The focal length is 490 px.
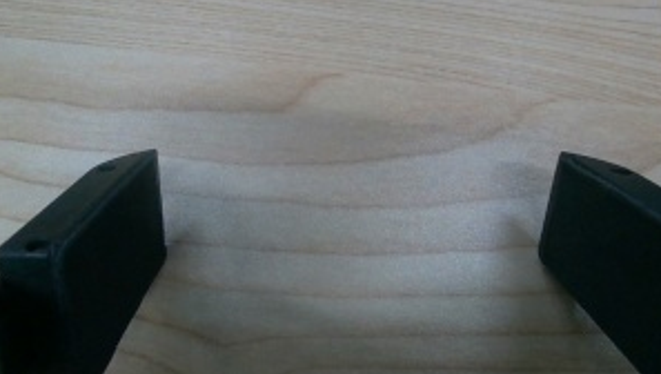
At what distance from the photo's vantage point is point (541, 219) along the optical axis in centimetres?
11.1

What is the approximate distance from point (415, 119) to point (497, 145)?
2.0cm

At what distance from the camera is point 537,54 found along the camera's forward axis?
0.129 metres

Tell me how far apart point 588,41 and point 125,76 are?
12.3 centimetres

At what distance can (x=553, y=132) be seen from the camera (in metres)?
0.120

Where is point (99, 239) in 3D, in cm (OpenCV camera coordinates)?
(-3.3, 0.7, 6.7)

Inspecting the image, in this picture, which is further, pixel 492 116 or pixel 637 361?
pixel 492 116

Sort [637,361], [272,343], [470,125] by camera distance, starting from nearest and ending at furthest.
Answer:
[637,361]
[272,343]
[470,125]

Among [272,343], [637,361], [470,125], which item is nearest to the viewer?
[637,361]

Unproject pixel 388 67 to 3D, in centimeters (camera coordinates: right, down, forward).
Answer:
(1.5, -3.1, 12.5)

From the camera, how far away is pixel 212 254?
0.341 feet

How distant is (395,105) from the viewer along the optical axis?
121 millimetres

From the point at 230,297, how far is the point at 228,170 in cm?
2.9

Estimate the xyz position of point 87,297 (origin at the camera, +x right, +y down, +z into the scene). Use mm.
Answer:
(-33, 15, 65)

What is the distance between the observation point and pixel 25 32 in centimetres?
12.6

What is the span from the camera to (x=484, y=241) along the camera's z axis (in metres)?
0.108

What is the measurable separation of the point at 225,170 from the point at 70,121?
0.042 metres

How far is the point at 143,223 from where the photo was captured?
0.266 ft

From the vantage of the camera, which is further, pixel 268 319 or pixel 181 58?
pixel 181 58

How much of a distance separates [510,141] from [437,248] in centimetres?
3.3

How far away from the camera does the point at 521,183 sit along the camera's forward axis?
0.114 meters

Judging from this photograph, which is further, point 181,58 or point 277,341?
point 181,58
